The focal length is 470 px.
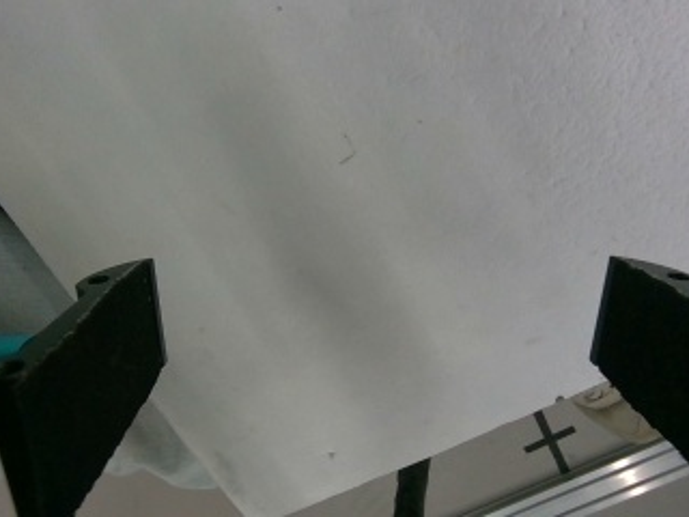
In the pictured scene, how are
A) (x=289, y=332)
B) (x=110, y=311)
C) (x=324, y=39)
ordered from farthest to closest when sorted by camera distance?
1. (x=289, y=332)
2. (x=324, y=39)
3. (x=110, y=311)

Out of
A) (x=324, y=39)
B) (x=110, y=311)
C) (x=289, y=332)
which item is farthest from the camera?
(x=289, y=332)

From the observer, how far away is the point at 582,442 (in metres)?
0.860

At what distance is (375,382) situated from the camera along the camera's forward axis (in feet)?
0.524

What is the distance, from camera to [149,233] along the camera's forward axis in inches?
5.63

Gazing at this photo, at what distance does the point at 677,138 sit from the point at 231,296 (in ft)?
0.467

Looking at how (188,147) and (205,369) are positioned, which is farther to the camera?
(205,369)

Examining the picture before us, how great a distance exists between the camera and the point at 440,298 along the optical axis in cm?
15.2

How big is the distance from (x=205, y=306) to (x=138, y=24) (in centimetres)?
8.5

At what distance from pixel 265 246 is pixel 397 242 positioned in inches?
1.61

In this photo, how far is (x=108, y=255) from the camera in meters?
0.145

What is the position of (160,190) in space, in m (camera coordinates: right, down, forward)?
(-0.056, -0.021, 0.139)

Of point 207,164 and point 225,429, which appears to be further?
point 225,429

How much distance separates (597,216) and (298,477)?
0.135 metres

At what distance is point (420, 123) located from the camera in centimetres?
13.6

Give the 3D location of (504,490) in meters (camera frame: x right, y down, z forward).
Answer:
(0.299, 0.433, 0.880)

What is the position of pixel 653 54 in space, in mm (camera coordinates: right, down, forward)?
(86, -57, 134)

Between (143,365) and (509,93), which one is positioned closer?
(143,365)

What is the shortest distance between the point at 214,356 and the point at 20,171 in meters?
0.082

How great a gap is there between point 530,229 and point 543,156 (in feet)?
0.073

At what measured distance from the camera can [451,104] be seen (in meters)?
0.135

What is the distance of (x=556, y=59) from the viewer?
0.437ft

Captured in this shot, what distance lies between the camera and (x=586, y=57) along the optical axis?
0.133 meters
